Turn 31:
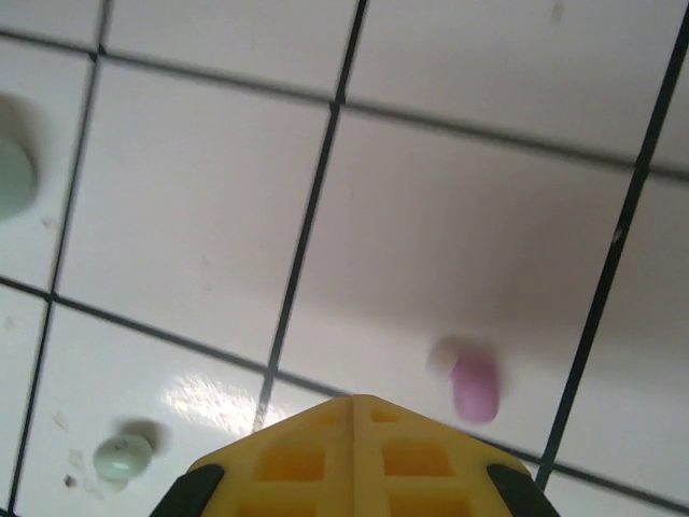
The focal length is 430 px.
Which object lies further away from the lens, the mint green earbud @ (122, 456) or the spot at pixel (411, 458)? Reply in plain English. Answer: the mint green earbud @ (122, 456)
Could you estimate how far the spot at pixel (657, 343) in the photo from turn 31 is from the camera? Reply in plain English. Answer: Depth: 132 millimeters.
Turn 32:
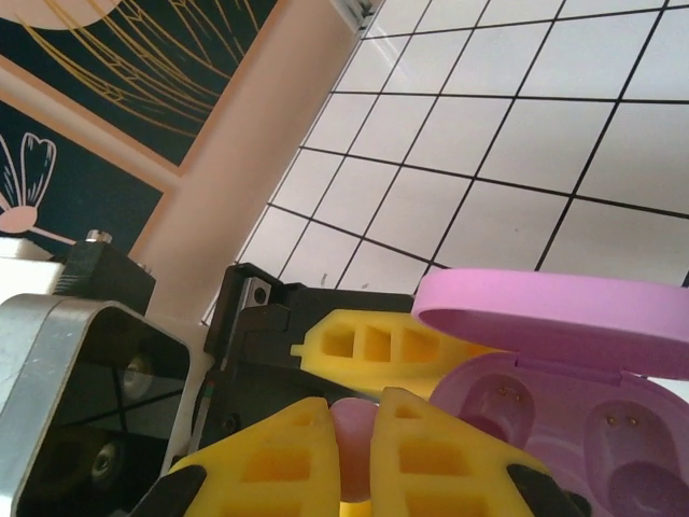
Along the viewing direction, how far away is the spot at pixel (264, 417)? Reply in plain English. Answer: Looks like 131 millimeters.
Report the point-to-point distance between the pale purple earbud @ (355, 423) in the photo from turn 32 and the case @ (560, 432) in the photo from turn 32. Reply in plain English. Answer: Around 47 millimeters.
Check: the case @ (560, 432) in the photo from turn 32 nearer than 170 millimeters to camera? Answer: Yes
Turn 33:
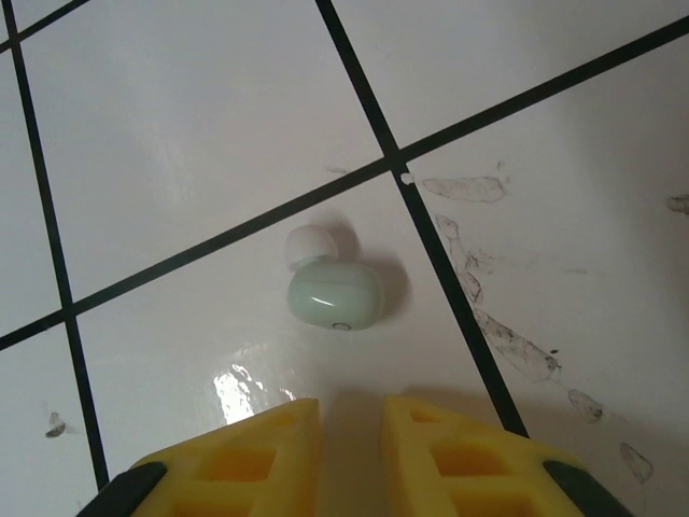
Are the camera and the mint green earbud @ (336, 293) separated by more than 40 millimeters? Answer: Yes
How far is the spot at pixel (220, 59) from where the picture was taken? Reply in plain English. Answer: 123 millimeters or so.
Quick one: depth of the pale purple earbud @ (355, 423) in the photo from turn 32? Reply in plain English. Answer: Looks like 77 millimeters.
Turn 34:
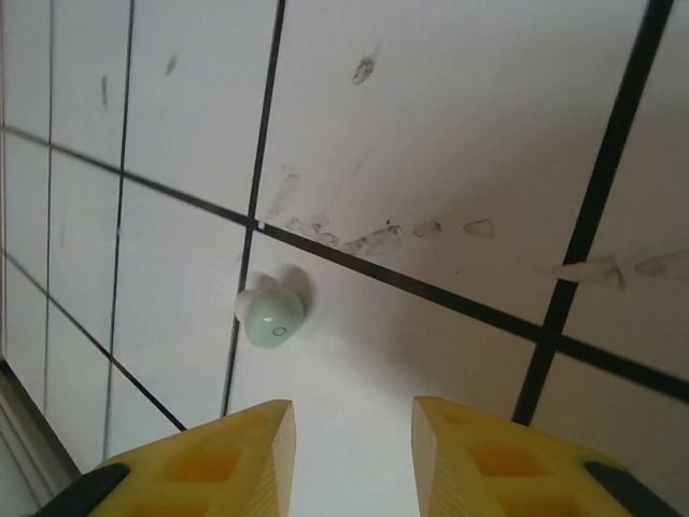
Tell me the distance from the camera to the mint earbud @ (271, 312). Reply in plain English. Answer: 125 millimeters or so.
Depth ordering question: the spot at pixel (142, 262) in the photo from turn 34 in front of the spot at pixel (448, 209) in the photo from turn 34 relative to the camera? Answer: No
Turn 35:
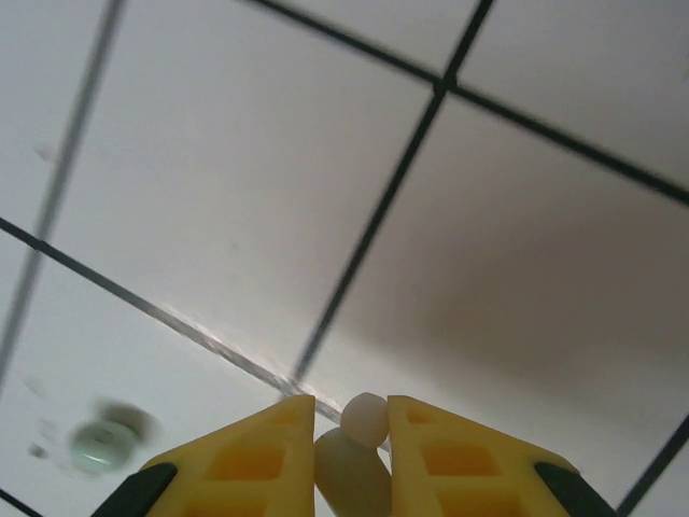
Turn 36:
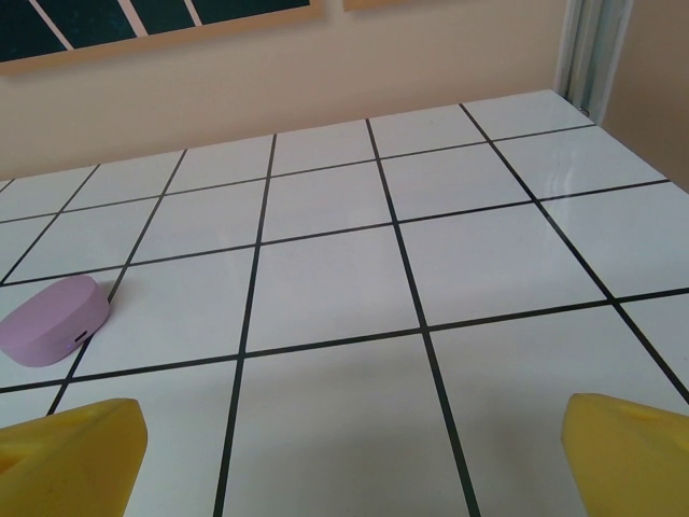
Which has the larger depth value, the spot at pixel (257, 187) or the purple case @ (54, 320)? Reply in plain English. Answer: I'd go with the spot at pixel (257, 187).
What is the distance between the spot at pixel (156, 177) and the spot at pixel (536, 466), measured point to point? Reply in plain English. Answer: Close to 401 millimeters.
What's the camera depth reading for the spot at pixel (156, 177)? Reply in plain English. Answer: Close to 421 millimeters.
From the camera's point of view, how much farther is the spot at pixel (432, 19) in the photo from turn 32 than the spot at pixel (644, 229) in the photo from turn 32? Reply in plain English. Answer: Estimated 253 millimeters.
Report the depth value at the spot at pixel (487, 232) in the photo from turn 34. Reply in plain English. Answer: Somewhere near 96 millimeters.
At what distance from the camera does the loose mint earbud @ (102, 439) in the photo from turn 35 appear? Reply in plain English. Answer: About 138 millimeters.
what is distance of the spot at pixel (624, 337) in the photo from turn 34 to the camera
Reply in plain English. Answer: Roughly 80 millimeters from the viewpoint.
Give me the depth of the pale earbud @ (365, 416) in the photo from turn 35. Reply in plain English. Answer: Estimated at 85 millimeters.
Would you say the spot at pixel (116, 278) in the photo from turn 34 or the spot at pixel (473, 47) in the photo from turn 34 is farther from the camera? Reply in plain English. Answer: I'd go with the spot at pixel (116, 278) in the photo from turn 34.
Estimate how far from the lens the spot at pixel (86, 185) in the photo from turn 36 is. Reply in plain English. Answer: About 429 millimeters.
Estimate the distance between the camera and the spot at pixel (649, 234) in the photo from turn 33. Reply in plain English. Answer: Somewhere near 88 millimeters.
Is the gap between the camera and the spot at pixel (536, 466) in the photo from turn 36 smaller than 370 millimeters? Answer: Yes
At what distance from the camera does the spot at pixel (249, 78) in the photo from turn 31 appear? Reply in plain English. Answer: That's 154 millimeters.
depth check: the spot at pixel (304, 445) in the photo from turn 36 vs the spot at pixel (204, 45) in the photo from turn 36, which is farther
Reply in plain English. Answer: The spot at pixel (204, 45) in the photo from turn 36 is the farther one.
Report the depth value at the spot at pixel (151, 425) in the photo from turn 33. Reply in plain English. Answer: Around 108 millimeters.
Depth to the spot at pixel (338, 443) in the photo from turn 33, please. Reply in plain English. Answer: Maybe 96 millimeters.
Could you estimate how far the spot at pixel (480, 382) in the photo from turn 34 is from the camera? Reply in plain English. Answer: Approximately 99 millimeters.
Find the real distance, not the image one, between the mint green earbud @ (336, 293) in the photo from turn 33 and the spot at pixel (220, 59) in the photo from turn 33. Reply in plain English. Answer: My estimate is 81 millimeters.
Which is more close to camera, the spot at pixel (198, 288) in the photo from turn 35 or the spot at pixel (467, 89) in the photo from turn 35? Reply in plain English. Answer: The closer one is the spot at pixel (467, 89) in the photo from turn 35.
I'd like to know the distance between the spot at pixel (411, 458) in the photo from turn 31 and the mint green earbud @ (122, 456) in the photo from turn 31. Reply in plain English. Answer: approx 138 millimeters
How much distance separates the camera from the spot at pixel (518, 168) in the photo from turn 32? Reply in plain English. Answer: 416 millimeters.
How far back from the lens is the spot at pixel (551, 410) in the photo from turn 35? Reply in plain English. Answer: That's 119 millimeters.
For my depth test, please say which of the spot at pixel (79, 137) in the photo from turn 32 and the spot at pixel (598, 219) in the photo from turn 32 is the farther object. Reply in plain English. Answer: The spot at pixel (79, 137) in the photo from turn 32, I'd say.
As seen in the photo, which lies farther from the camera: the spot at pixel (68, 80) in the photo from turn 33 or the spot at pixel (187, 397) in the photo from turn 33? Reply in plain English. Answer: The spot at pixel (68, 80) in the photo from turn 33 is more distant.
